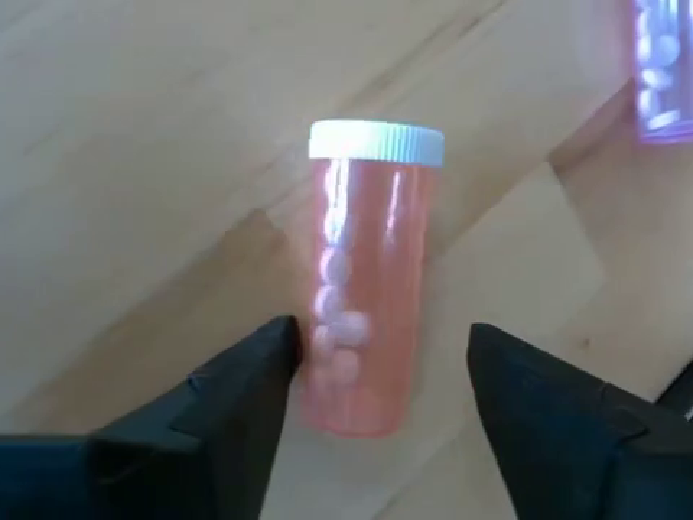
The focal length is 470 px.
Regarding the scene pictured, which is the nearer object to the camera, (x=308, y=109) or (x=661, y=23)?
(x=308, y=109)

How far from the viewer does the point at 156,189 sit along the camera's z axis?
8.7 centimetres

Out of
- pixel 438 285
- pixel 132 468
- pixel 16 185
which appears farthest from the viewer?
pixel 438 285

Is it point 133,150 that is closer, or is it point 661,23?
point 133,150

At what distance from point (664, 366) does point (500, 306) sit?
61 mm

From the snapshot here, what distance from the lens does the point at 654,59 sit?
115 mm

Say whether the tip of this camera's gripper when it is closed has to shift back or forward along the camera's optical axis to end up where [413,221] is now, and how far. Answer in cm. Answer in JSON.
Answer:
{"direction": "back", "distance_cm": 2.1}

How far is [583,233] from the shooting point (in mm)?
118

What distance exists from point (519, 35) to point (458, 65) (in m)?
0.017

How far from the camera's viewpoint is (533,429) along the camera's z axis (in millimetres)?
78

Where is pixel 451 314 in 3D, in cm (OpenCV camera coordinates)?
(2.5, 1.3, 11.0)

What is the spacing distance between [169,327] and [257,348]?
0.74 inches

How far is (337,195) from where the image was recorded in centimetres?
8.6

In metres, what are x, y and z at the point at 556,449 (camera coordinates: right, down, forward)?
(0.033, 0.029, 0.072)

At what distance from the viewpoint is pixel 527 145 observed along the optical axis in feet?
0.360

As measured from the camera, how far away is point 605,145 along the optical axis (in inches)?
4.58

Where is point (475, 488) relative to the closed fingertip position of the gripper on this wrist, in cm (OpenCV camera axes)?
(2.4, 3.9, 1.0)

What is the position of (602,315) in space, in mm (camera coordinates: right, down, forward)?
(68, 15, 124)

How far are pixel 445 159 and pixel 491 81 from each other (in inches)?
0.81

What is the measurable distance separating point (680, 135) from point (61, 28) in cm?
14.1

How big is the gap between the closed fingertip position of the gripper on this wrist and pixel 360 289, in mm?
27

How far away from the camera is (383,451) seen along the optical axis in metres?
0.107

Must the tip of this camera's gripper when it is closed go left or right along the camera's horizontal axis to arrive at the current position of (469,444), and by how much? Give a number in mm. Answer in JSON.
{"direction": "right", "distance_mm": 22}

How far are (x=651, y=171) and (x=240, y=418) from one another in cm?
11.9

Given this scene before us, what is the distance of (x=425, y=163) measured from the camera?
0.087 meters

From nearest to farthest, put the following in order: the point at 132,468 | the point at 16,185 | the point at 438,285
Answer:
the point at 132,468, the point at 16,185, the point at 438,285
